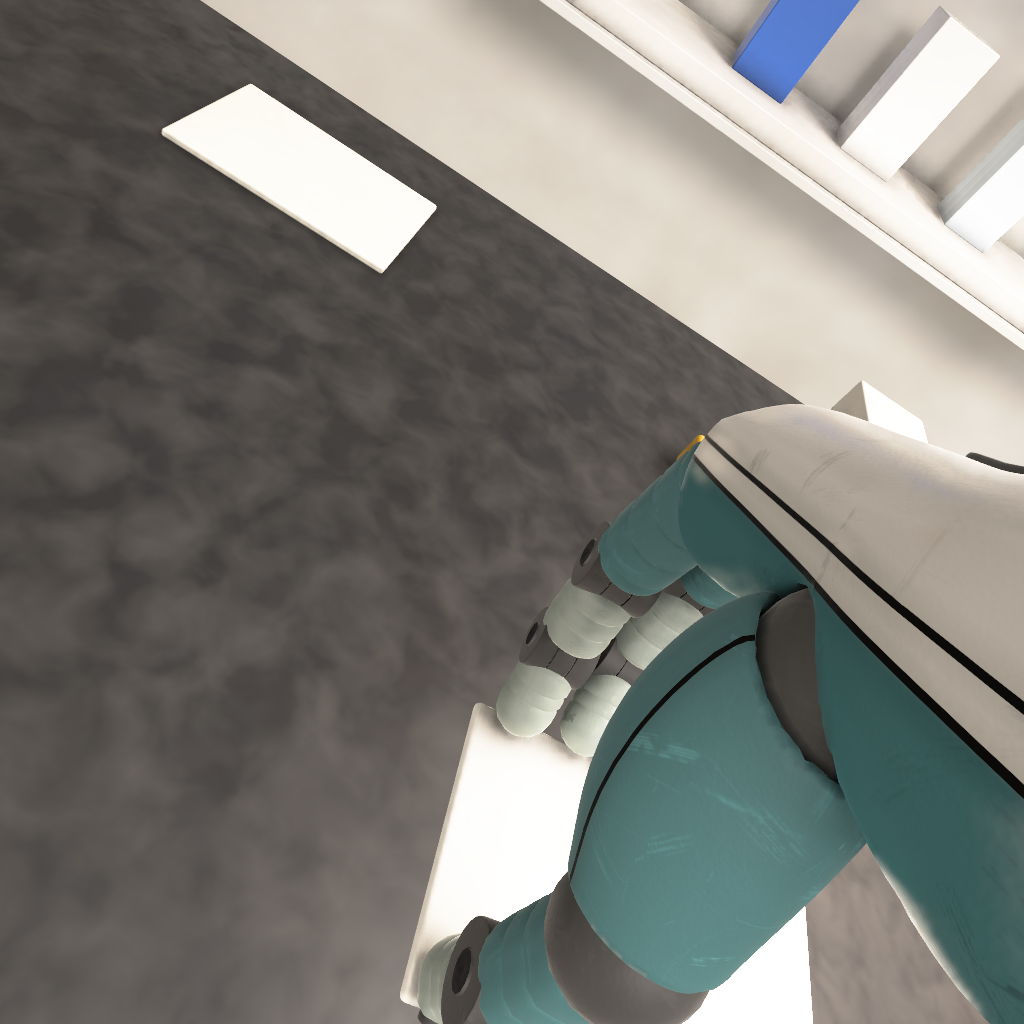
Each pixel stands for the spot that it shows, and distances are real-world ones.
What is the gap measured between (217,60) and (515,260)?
394mm

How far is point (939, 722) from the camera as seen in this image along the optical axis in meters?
0.063

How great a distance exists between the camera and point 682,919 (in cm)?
9.1

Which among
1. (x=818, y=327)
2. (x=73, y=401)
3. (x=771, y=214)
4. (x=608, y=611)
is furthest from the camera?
(x=818, y=327)

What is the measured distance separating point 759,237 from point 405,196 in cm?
85.6

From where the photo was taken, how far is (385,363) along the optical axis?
73.8 cm

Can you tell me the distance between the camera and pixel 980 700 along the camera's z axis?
61 mm

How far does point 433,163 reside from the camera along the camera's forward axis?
1025 mm

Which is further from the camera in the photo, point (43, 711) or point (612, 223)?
point (612, 223)

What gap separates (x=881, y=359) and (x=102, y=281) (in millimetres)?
1448

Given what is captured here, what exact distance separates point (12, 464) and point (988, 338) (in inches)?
63.98

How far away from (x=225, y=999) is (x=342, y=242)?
2.126ft

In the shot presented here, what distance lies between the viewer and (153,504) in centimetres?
53.2

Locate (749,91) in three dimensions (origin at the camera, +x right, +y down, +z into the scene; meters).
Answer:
(0.333, -0.590, 1.156)

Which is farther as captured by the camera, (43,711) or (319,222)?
(319,222)

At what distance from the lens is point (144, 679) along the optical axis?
46.1cm

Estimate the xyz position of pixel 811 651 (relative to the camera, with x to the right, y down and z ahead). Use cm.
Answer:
(3.0, 1.4, 8.3)

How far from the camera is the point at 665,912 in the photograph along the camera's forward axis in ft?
0.301

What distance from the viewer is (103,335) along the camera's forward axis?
597 mm

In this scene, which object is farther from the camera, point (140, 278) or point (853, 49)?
point (853, 49)

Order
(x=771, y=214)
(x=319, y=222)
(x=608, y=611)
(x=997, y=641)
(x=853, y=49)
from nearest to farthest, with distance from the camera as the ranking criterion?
1. (x=997, y=641)
2. (x=608, y=611)
3. (x=319, y=222)
4. (x=853, y=49)
5. (x=771, y=214)

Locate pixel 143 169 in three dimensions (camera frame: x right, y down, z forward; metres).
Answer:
(-0.329, -0.306, 0.736)

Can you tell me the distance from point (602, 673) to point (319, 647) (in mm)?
366
